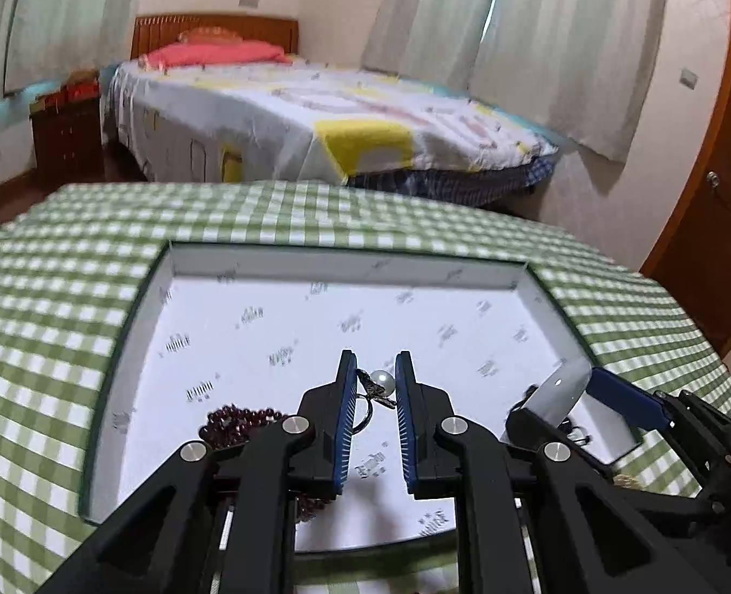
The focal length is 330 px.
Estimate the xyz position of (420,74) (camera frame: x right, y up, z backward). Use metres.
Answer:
(0.306, 1.254, -1.561)

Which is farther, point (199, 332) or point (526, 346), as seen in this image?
point (526, 346)

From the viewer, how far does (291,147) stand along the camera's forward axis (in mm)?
455

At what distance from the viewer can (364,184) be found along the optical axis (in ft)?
1.773

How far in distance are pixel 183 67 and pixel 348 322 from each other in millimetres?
1872

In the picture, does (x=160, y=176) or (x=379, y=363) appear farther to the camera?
(x=160, y=176)

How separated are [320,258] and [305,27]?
9.213ft

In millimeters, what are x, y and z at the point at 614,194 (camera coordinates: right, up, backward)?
(1217, 488, -1232)

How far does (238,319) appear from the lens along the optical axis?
22.7 centimetres

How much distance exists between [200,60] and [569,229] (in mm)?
2205

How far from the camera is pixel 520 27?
1.085 meters

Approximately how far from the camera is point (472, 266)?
0.963ft

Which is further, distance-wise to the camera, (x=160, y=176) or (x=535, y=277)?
(x=160, y=176)

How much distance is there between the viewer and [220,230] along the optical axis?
0.980ft

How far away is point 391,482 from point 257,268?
0.185 m

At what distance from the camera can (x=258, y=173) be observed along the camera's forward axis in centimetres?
53.1

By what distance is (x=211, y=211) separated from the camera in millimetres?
319

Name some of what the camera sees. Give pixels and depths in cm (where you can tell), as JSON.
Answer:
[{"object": "dark red bead bracelet", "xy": [231, 420]}, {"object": "green tray", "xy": [123, 342], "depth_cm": 15.4}, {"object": "pearl ring", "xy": [380, 383]}, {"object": "bangle", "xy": [560, 391]}]
